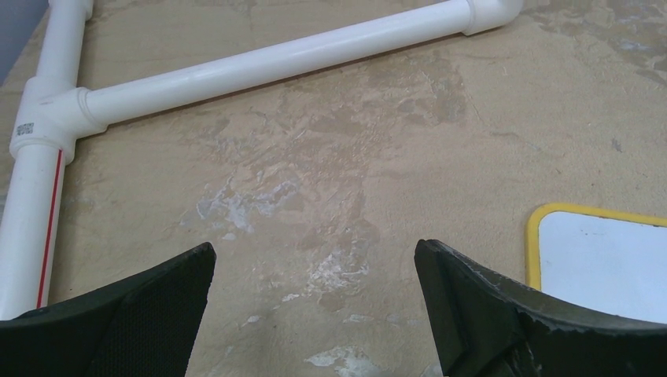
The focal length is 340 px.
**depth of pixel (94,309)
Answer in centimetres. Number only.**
7.6

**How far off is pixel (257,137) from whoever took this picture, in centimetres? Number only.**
24.6

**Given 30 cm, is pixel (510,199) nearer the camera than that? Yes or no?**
yes

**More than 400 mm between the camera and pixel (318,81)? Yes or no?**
no

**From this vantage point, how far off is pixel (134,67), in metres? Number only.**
0.299

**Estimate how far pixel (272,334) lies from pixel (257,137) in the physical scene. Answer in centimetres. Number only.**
13.6

